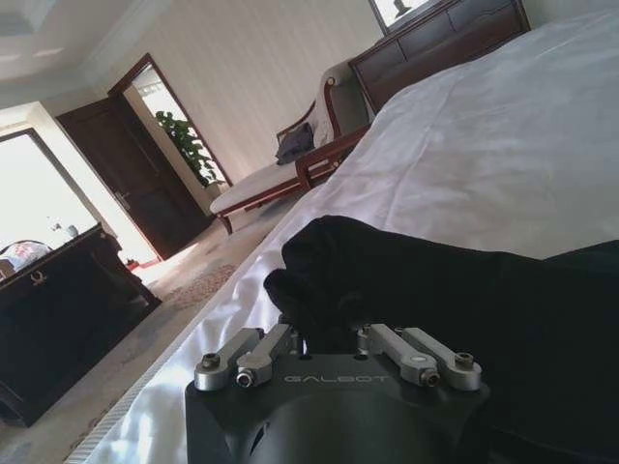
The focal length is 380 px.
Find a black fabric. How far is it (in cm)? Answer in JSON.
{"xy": [297, 142], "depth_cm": 333.0}
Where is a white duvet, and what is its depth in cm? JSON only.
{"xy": [493, 155], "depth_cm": 50.0}
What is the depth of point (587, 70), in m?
0.595
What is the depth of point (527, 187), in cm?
39.9
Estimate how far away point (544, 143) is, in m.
0.450
